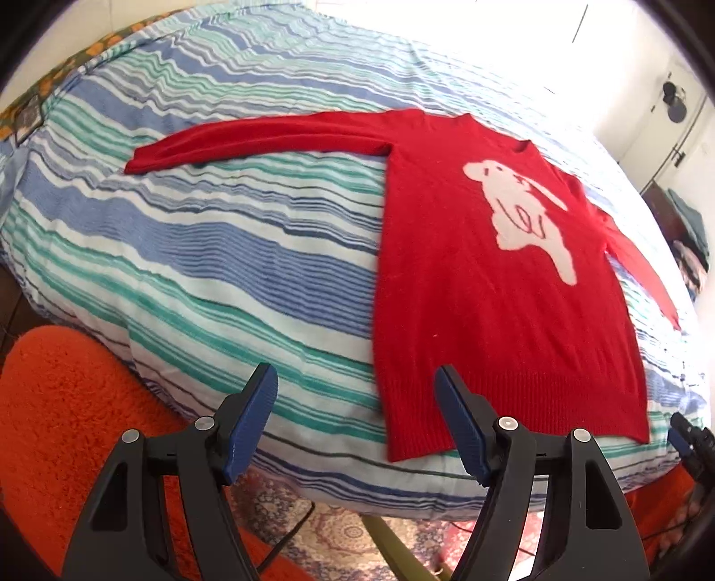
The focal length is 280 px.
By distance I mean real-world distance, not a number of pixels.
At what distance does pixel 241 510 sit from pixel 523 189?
79.1 centimetres

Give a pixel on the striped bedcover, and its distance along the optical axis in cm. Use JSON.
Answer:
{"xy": [215, 268], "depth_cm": 17.7}

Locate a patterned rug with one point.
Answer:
(349, 536)

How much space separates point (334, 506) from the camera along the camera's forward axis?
0.139 metres

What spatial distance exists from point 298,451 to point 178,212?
0.727 feet

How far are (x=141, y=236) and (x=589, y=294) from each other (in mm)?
452

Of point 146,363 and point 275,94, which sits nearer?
point 146,363

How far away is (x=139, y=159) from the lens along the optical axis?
0.804 ft

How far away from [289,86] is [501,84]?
958 mm

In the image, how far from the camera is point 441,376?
10.3 centimetres

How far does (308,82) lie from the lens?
399 millimetres

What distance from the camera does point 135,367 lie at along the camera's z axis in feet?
0.447

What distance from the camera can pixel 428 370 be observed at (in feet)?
0.547

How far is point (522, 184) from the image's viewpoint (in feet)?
1.059

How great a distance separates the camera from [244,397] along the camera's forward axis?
8.4 centimetres

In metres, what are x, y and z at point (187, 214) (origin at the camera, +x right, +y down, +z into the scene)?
(-0.148, -0.073, 0.208)

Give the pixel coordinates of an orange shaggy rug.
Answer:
[67,425]

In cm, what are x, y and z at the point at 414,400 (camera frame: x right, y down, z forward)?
(3.6, 6.3, 15.6)

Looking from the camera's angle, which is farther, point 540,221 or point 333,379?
point 540,221

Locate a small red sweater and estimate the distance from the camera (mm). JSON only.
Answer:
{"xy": [483, 286], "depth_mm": 207}
